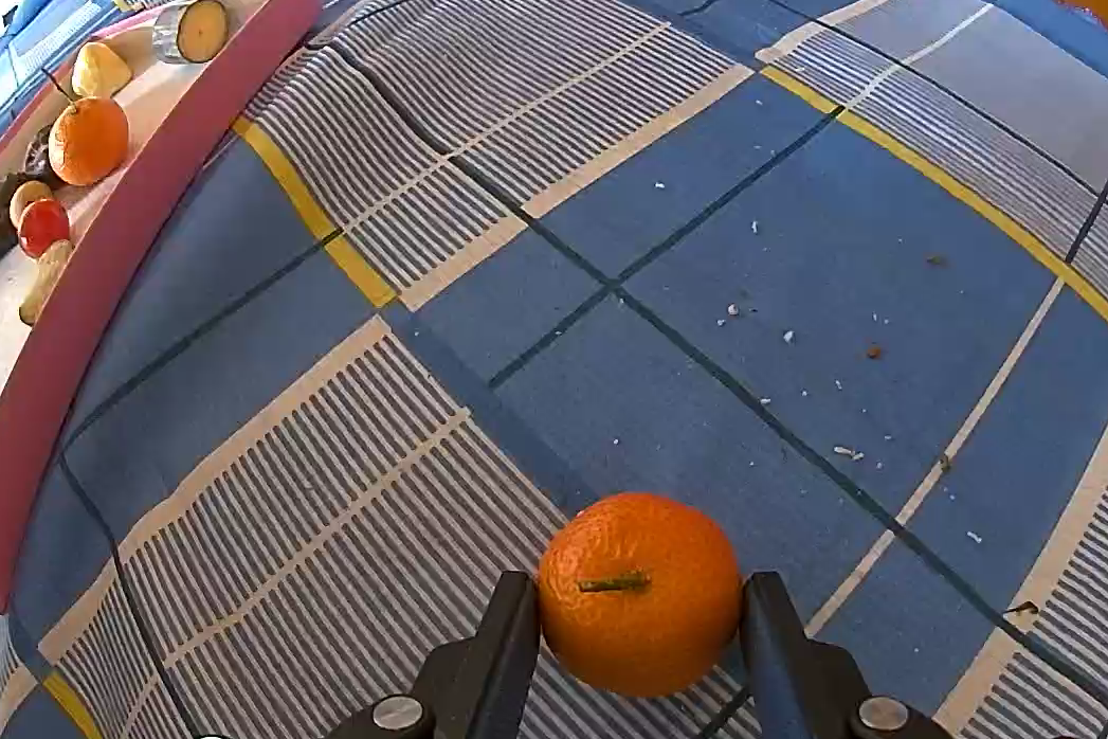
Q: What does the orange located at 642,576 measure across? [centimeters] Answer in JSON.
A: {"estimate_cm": 3.6}
